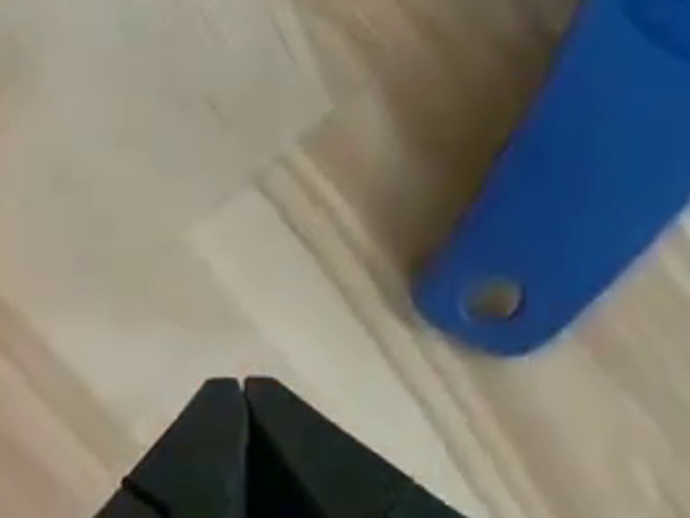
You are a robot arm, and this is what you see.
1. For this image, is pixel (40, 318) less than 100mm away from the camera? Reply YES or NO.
NO
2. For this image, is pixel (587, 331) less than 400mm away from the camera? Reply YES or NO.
YES
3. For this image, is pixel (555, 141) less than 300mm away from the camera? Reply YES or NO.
YES
